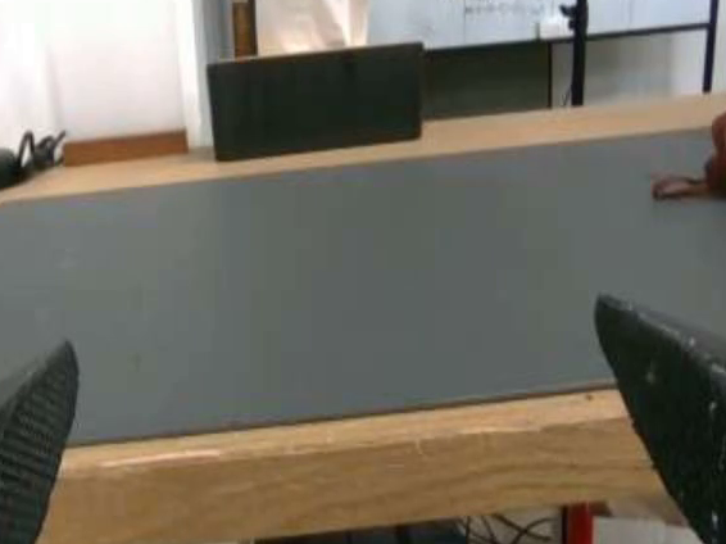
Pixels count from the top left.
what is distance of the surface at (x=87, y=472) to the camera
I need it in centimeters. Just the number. 19.0
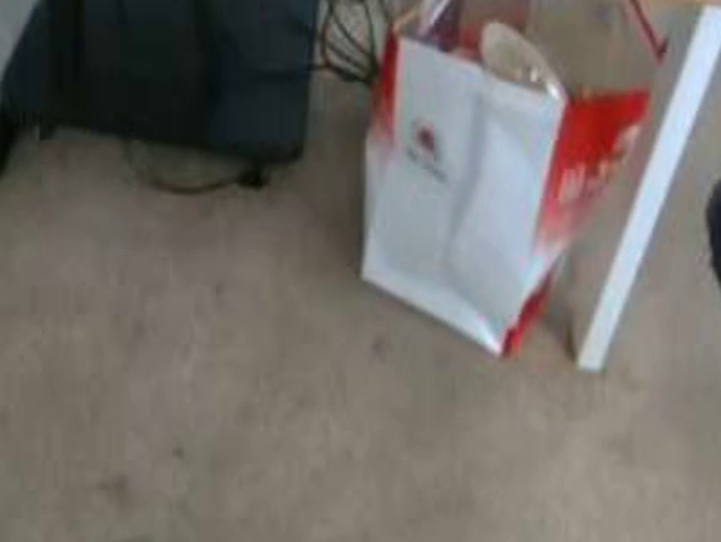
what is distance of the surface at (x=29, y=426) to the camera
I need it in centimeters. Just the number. 98.0
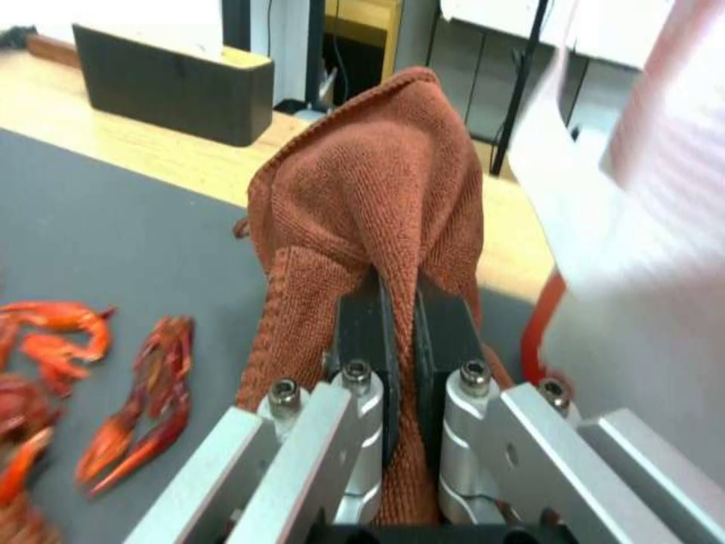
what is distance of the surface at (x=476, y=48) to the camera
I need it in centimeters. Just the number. 231.4
